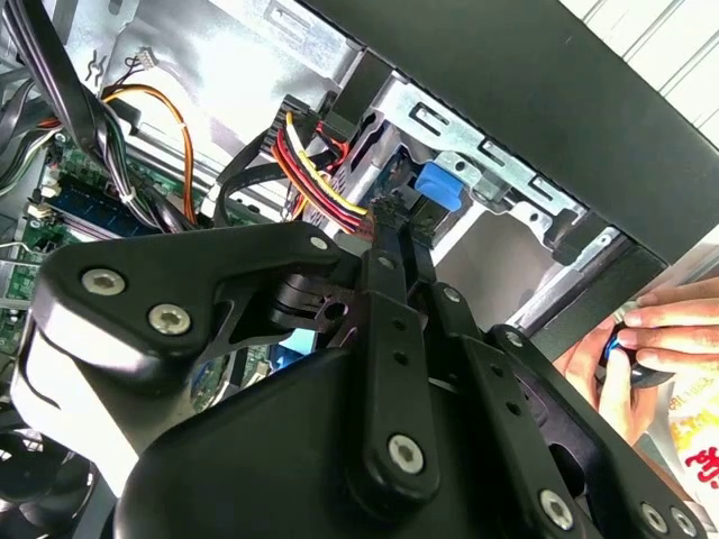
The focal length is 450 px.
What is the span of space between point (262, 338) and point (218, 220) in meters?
0.17

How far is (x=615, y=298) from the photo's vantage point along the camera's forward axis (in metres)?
0.17

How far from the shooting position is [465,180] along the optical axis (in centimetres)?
15.4

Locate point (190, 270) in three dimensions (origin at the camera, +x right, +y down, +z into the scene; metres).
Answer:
(-0.030, 0.001, 0.081)

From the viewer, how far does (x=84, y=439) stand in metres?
0.07

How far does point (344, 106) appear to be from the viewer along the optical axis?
129mm

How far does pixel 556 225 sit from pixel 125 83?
26.4 cm

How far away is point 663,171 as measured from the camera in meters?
0.14

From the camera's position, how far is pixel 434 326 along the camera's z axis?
115 millimetres

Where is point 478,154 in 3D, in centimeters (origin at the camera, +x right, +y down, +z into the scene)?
(3.8, -3.5, 13.9)

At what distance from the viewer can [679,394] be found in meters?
0.62

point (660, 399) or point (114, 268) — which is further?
point (660, 399)

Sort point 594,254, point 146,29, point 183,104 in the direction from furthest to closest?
point 183,104 → point 146,29 → point 594,254

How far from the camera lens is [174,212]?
25.7 cm

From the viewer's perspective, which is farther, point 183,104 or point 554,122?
point 183,104

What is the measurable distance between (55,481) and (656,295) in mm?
503

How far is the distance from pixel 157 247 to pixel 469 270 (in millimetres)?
205

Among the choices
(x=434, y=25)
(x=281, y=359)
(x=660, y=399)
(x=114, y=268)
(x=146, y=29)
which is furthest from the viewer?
(x=660, y=399)

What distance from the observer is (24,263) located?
1.010 feet

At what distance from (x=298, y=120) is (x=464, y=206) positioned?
2.70 inches

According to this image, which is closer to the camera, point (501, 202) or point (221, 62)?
point (501, 202)

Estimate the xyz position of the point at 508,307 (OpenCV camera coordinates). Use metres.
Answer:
(0.073, 0.019, 0.215)

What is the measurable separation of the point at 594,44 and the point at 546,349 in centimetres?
11.3
